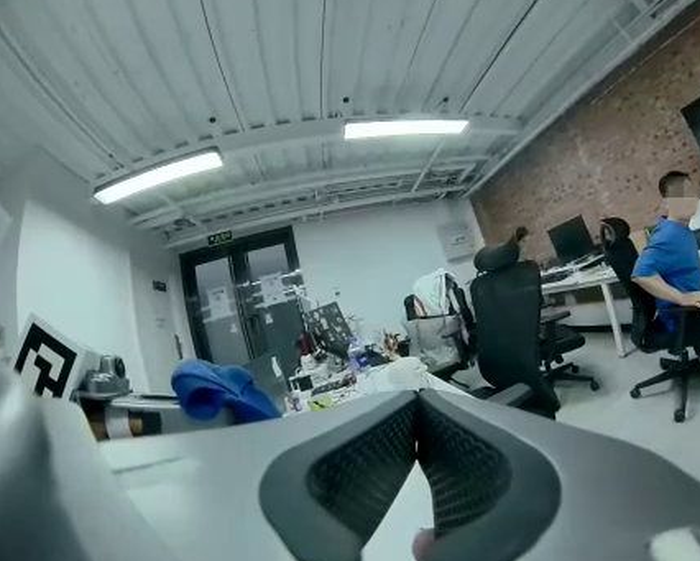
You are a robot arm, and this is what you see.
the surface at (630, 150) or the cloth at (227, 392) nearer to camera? cloth at (227, 392)
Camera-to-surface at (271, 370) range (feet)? 3.1
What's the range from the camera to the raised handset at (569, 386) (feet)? not visible
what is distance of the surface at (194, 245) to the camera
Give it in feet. 13.3
